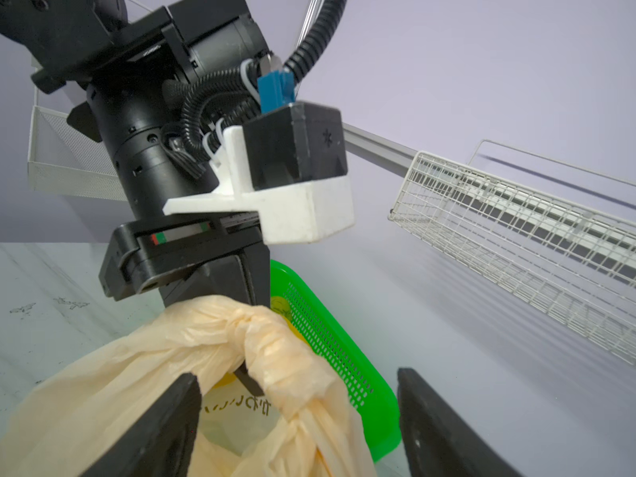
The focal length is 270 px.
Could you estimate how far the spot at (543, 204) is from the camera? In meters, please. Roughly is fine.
0.36 m.

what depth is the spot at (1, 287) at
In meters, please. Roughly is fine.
0.36 m.

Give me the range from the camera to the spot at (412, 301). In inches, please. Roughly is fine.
19 in.

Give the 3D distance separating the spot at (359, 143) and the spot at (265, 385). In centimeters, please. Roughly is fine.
50 cm.

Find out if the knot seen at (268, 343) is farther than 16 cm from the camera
Nope.

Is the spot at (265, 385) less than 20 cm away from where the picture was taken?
Yep.

